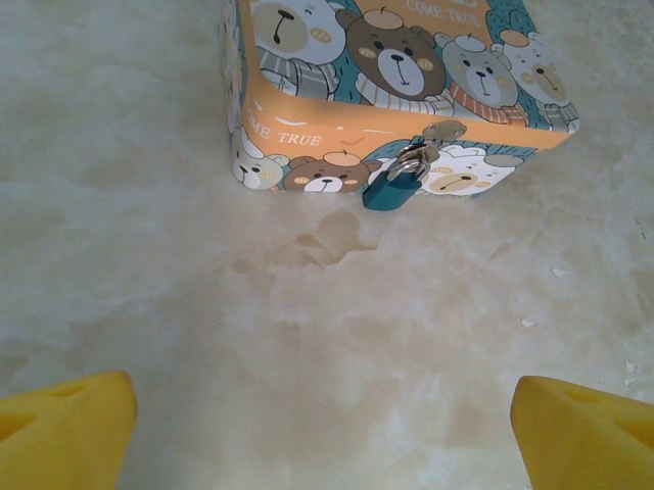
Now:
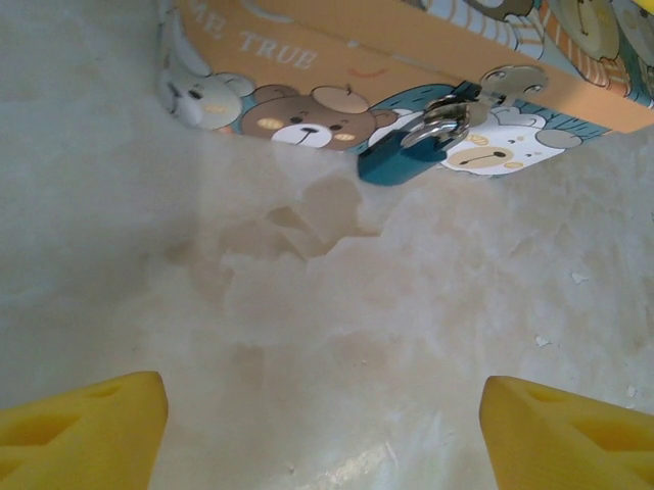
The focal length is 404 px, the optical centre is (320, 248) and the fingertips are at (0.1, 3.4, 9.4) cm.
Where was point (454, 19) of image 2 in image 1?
[391, 106]
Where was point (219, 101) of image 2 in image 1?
[269, 171]
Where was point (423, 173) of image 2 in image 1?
[410, 199]
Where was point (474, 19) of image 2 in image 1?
[403, 104]
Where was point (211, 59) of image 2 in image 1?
[264, 149]
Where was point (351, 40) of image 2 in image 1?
[338, 126]
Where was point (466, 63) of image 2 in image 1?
[408, 126]
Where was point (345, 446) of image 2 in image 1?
[364, 393]
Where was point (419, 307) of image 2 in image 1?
[413, 297]
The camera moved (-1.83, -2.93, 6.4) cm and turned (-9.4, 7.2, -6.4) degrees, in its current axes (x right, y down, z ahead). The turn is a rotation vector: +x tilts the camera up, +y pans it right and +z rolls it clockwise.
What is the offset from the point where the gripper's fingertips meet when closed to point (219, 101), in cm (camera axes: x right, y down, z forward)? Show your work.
In image 1: (269, 171)
Lens distortion: small
With the camera's turn undone = (269, 171) rotated by (9.4, -7.2, 6.4) degrees = (226, 88)
Parallax in y = 88 - 101 = -13 px
Pixels from centre = 88 - 248 = -160 px
Depth = (focal length * move down - pixels from centre * move ahead) / parallax = (404 * (-2.93) - (-160) * 6.4) / (-13) = (-1183.72 - (-1024)) / (-13) = -159.72 / (-13) = 12.3 cm
Right of the camera = (x - centre x) * depth / focal length = (219 - 320) * 12.3 / 404 = -3.1 cm
Down from the camera = (y - centre y) * depth / focal length = (101 - 248) * 12.3 / 404 = -4.5 cm
From the fingertips = (right, down, depth) - fingertips = (-3.1, -4.5, 12.3) - (0.1, 3.4, 9.4) = (-3.2, -7.9, 2.9) cm
Would the fingertips close on that exact spot? no
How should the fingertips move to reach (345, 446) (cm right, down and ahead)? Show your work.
In image 1: (364, 393)
Lens distortion: small
With the camera's turn undone = (364, 393) rotated by (9.4, -7.2, 6.4) degrees = (300, 322)
Parallax in y = 322 - 446 = -124 px
Pixels from centre = 322 - 248 = 74 px
Depth = (focal length * move down - pixels from centre * move ahead) / parallax = (404 * (-2.93) - 74 * 6.4) / (-124) = (-1183.72 - 473.6) / (-124) = -1657.32 / (-124) = 13.4 cm
Right of the camera = (x - centre x) * depth / focal length = (345 - 320) * 13.4 / 404 = 0.8 cm
Down from the camera = (y - centre y) * depth / focal length = (446 - 248) * 13.4 / 404 = 6.6 cm
From the fingertips = (right, down, depth) - fingertips = (0.8, 6.6, 13.4) - (0.1, 3.4, 9.4) = (0.7, 3.2, 4.0) cm
Would the fingertips close on that exact spot? no
